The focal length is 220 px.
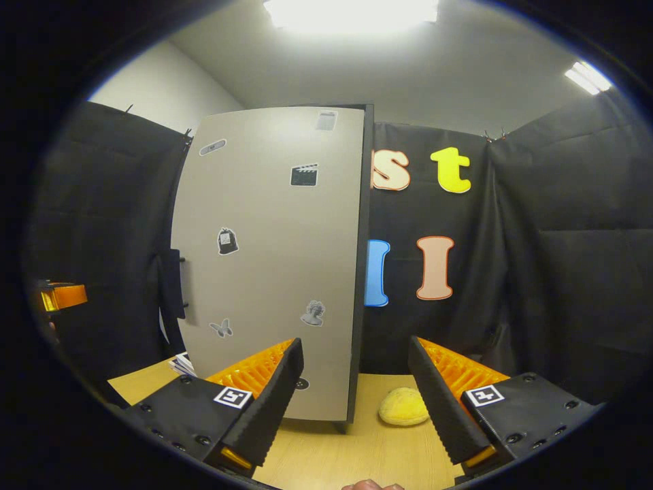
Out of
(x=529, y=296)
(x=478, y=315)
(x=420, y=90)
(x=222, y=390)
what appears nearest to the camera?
(x=222, y=390)

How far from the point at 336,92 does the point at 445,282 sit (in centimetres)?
224.1

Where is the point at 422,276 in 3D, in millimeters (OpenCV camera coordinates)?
(399, 150, 832)

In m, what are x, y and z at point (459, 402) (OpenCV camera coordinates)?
(0.053, 0.077, 0.055)

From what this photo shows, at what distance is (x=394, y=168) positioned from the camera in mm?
876

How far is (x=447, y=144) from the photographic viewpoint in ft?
2.839

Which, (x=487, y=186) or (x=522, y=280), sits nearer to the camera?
(x=522, y=280)

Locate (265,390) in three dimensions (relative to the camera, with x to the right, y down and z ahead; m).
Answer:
(-0.032, 0.077, 0.078)

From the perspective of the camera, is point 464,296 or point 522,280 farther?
point 464,296

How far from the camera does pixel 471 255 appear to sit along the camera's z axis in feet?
2.662

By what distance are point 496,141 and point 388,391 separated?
1.420 meters

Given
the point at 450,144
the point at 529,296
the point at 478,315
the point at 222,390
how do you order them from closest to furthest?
1. the point at 222,390
2. the point at 529,296
3. the point at 478,315
4. the point at 450,144

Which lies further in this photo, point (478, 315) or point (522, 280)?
point (478, 315)

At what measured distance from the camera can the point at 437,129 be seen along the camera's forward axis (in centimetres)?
88.6

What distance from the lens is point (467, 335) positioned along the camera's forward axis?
0.739 meters

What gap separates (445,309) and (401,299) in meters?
0.220

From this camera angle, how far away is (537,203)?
49.6 cm

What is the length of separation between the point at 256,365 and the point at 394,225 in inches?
33.04

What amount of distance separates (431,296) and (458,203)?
0.490 metres

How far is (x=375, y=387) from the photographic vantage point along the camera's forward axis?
65.4 centimetres

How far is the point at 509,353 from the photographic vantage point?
52.8cm

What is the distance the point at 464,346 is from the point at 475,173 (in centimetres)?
94.6

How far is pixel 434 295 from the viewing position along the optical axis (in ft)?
2.690
